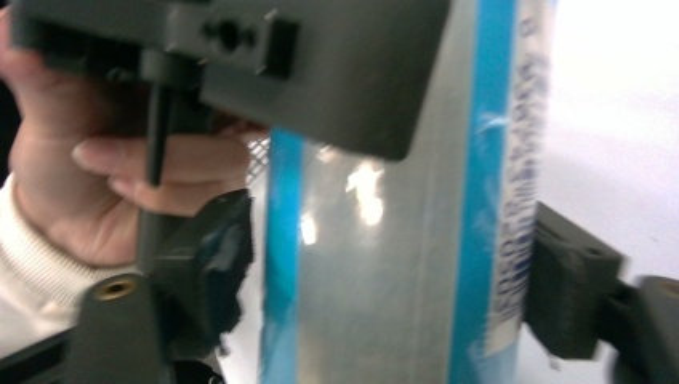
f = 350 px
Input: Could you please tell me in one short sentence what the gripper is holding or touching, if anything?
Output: The gripper appears to be holding a shiny grey item with blue edges and a printed white label.
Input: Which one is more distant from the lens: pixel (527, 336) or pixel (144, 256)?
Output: pixel (527, 336)
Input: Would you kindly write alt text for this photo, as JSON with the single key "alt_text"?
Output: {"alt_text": "Blurry close-up from a gripper camera of a shiny grey and blue item between black gripper parts, with a person's hand at the left."}
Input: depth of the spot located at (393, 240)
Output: 2.9 inches
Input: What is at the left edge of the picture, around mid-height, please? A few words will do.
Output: A person's hand
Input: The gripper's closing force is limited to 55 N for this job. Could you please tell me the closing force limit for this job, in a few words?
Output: 55 N
